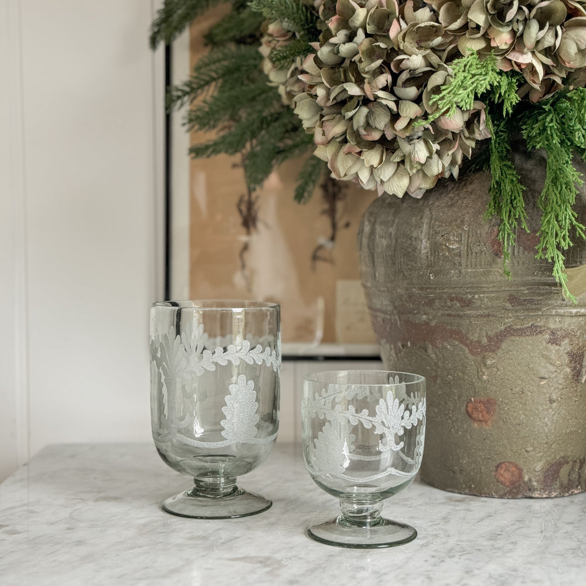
Measured from the camera, the farther of the framed artwork and the green cedar sprig @ (504,190) is the framed artwork.
Straight-line distance, the tall etched glass goblet @ (214,398) to the green cedar sprig @ (504,190): 24.8 cm.
The true width of the tall etched glass goblet @ (214,398) is 8.9 cm.
The estimated length of the tall etched glass goblet @ (214,398) is 15.3 cm.
